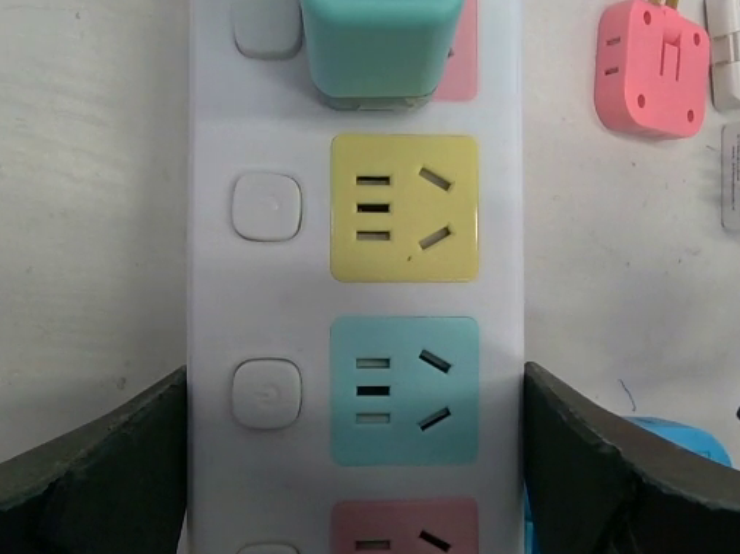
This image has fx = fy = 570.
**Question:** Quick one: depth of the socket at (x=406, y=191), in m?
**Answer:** 0.127

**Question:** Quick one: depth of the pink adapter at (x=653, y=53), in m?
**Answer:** 0.249

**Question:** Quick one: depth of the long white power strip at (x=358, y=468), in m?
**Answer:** 0.126

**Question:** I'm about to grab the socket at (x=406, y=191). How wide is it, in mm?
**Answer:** 33

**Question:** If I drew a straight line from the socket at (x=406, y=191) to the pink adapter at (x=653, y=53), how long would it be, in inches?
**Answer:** 7.3

